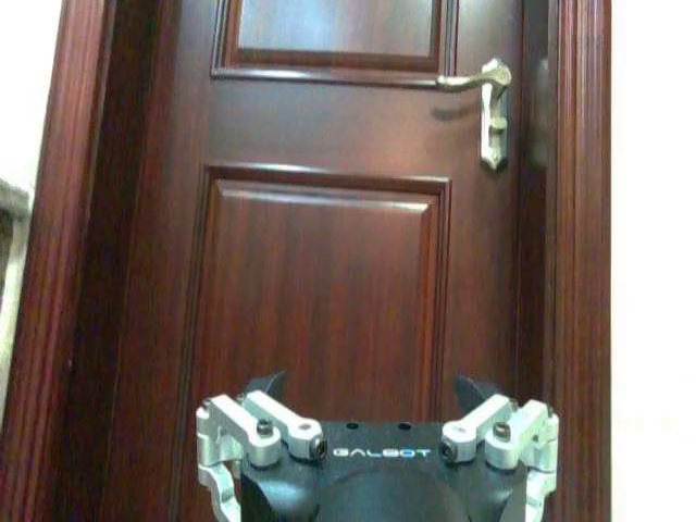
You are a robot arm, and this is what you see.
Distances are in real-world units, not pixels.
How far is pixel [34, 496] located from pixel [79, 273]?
~24.2 cm.

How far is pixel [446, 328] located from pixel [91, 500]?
~62.6 cm.

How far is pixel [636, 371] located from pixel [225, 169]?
~67.7 cm.

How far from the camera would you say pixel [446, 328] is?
~58.6 cm.

